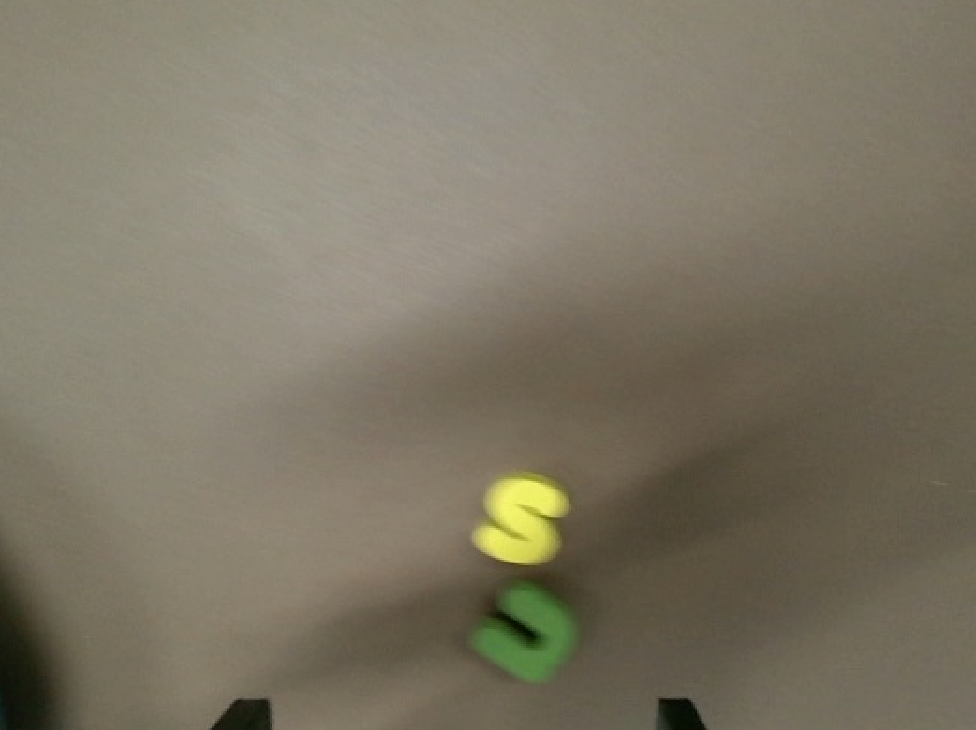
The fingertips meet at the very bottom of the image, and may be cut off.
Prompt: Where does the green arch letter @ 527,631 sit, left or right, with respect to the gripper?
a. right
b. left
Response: a

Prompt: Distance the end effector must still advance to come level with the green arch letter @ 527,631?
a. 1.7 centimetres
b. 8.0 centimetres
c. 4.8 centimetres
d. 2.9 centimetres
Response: c

